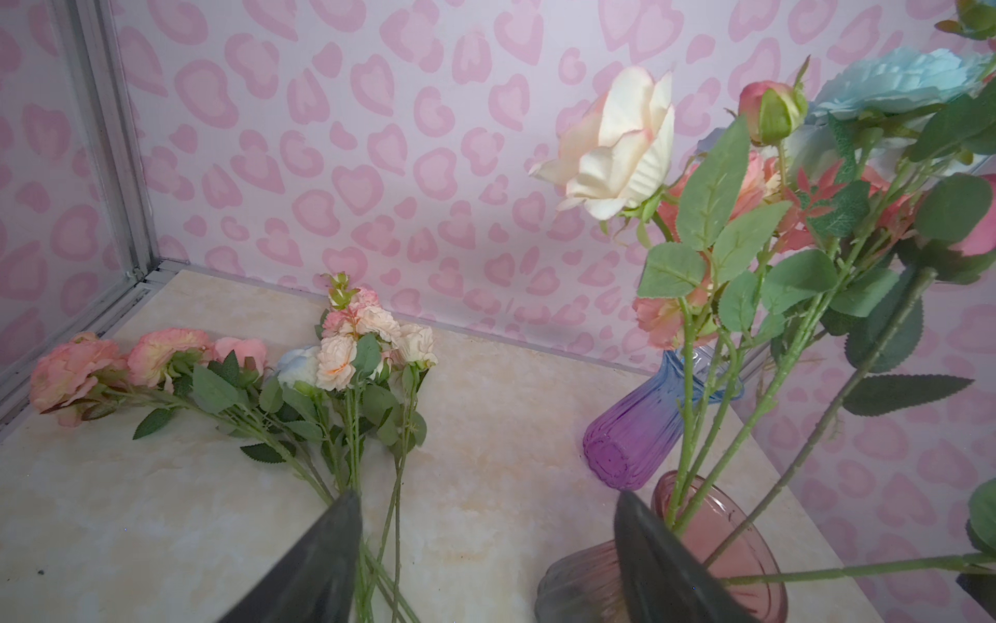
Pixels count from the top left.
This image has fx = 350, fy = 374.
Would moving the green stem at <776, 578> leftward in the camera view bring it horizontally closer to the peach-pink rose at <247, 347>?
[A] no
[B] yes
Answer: B
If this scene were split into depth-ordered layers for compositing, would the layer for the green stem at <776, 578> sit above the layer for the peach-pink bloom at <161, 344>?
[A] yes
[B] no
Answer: A
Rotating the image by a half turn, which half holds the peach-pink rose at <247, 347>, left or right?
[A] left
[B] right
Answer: B
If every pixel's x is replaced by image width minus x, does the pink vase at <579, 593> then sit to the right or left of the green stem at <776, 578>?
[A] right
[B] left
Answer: A
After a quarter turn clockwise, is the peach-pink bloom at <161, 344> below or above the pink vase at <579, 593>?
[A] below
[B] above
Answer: B
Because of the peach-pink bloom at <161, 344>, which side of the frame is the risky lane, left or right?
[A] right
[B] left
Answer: B
